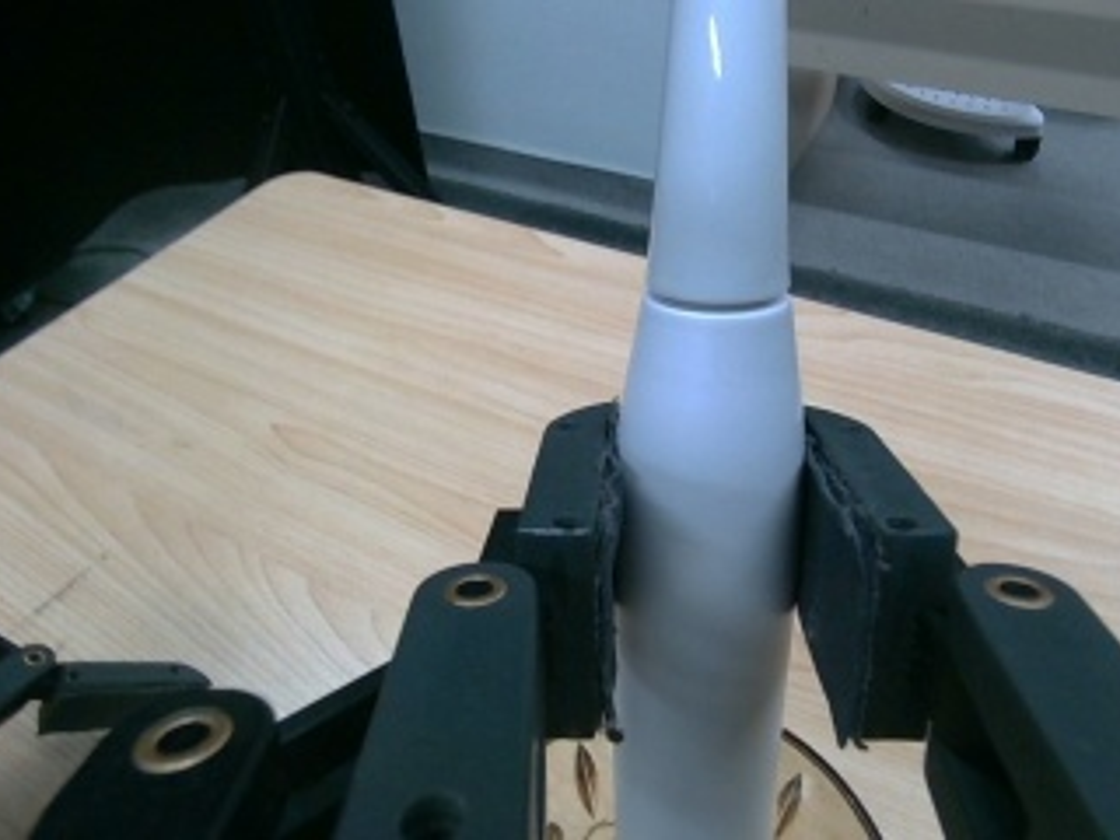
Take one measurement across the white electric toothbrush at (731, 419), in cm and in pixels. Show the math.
Physical span ≈ 2.1 cm
Opposite edges: (621, 418), (799, 421)
Span in pixels = √((799 - 621)² + (421 - 418)²) = 178 px
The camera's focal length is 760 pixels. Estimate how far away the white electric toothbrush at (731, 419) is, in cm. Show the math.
Distance from the camera = focal length · physical span / span in pixels = 760 · 2.1 / 178 = 9.0 cm
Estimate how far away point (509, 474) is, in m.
0.314
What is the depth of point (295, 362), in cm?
36.4
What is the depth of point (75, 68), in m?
1.193
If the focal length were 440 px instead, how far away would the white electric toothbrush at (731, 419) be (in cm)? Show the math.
Distance from the camera = focal length · physical span / span in pixels = 440 · 2.1 / 178 = 5.2 cm
